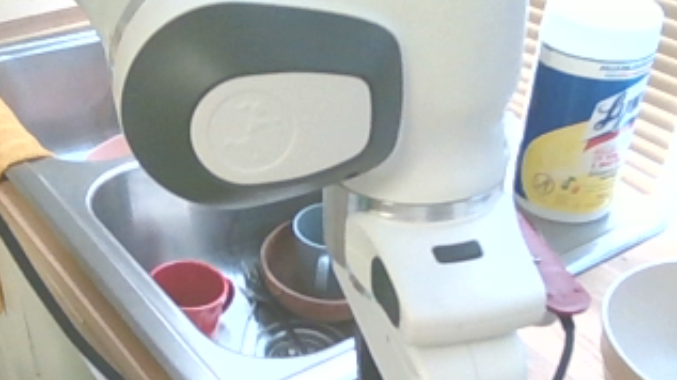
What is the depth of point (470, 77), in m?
0.338
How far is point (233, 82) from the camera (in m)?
0.306
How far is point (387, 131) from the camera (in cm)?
33.3
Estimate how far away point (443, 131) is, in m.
0.352
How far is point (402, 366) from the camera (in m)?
0.412
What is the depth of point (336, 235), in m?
0.408
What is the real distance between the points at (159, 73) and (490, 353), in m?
0.182
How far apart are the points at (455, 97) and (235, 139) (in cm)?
9.3
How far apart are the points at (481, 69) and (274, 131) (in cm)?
8.9
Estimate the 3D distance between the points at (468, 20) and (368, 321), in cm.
19.1
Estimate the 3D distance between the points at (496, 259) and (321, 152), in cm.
9.7
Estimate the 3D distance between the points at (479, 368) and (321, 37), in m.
0.155
